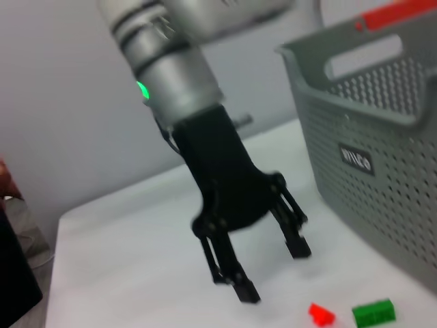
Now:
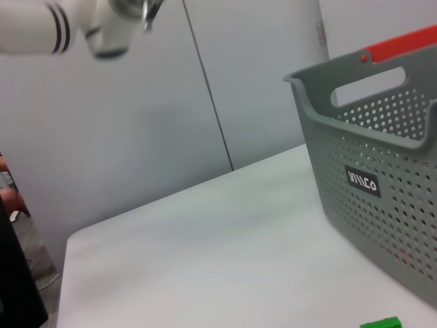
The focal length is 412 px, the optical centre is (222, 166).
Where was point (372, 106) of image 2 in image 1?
[367, 77]
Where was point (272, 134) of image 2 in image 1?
[266, 108]
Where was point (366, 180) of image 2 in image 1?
[359, 157]
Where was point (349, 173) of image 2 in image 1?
[343, 150]
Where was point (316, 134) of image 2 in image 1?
[308, 109]
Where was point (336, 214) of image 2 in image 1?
[329, 192]
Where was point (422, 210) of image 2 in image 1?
[417, 190]
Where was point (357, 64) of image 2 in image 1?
[352, 33]
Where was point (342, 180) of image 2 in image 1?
[335, 158]
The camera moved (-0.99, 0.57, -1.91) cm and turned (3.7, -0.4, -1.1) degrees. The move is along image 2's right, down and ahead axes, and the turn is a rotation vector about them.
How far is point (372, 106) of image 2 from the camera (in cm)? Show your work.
In image 1: (367, 77)
Lens distortion: small
With the camera's turn undone = (367, 77) rotated by (-3.7, 0.4, 1.1) degrees = (370, 107)
Parallax in x = 370 − 372 = -2 px, too small to triangulate
Depth ≈ 56.8 cm
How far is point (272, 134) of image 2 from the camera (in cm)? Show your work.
In image 1: (266, 108)
Lens distortion: small
With the camera's turn undone = (266, 108) rotated by (-3.7, 0.4, 1.1) degrees = (269, 136)
Parallax in x = 269 − 272 = -3 px, too small to triangulate
Depth ≈ 89.1 cm
